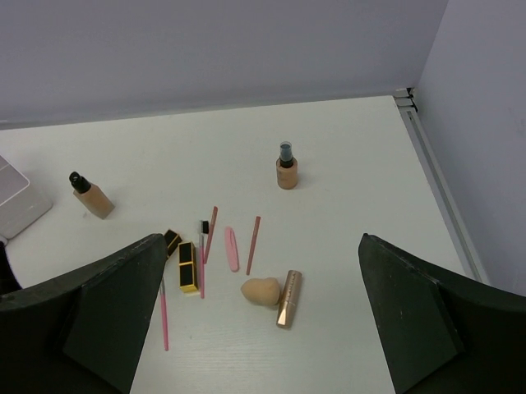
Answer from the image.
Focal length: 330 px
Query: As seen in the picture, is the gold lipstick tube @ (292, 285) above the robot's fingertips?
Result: No.
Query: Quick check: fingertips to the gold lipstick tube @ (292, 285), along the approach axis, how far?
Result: ~12 cm.
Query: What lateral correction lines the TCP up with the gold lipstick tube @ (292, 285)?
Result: Right 5 cm.
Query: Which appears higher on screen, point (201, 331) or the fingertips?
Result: The fingertips.
